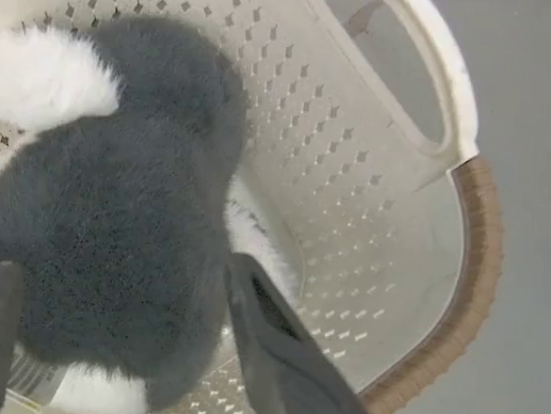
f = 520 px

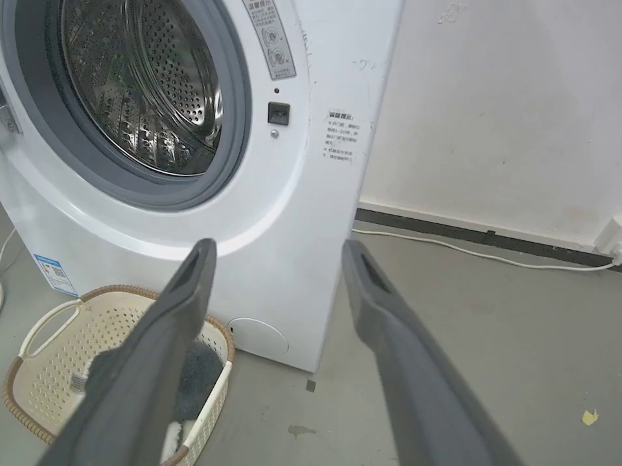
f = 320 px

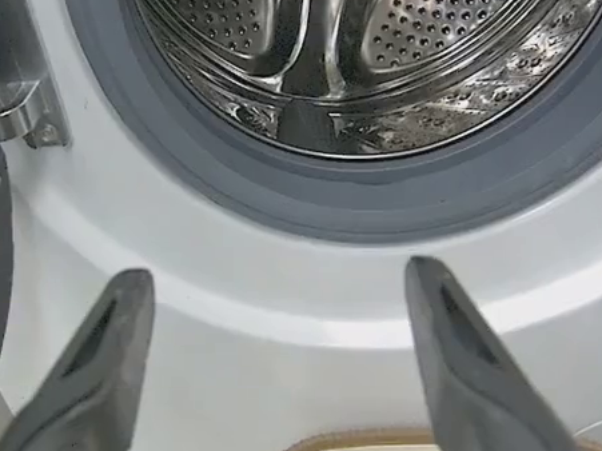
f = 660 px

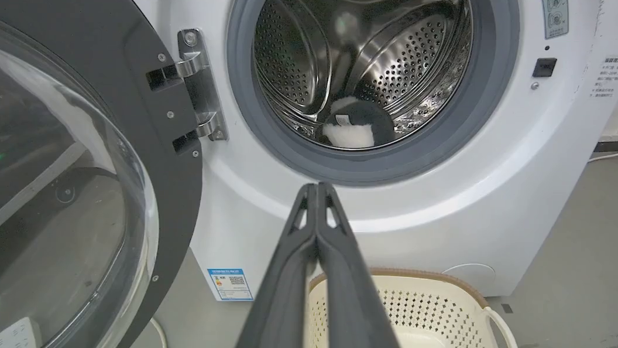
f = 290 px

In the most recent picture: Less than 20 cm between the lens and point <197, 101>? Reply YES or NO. NO
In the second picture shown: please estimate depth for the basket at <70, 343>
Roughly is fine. Seen from the camera, the basket at <70, 343> lies at a depth of 48 cm.
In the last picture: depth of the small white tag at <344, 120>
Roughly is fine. The small white tag at <344, 120> sits 55 cm from the camera.
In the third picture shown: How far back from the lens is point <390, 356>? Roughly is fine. Point <390, 356> sits 47 cm from the camera.
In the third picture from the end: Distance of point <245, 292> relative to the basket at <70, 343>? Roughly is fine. The 3D distance between the basket at <70, 343> and point <245, 292> comes to 32 cm.
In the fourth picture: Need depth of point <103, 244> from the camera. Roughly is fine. The distance from the camera to point <103, 244> comes out to 30 cm.
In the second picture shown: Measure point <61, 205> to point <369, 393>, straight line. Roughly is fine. The straight-line distance between point <61, 205> and point <369, 393> is 63 cm.
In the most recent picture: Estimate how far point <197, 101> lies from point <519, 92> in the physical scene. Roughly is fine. The segment joining point <519, 92> and point <197, 101> has a length of 40 cm.
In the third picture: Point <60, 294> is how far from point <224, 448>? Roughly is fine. Between point <224, 448> and point <60, 294>, the distance is 20 cm.
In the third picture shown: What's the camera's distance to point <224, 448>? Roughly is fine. The photo places point <224, 448> at a depth of 54 cm.
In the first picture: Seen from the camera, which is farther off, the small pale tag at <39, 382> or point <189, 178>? Looking at the small pale tag at <39, 382> and point <189, 178>, the one further back is point <189, 178>.
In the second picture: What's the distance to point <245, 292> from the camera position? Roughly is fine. Point <245, 292> lies at roughly 48 cm from the camera.
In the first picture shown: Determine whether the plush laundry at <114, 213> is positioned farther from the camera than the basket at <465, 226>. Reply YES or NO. NO
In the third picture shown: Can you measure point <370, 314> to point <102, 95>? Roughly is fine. The Euclidean distance from point <370, 314> to point <102, 95> measures 23 cm.
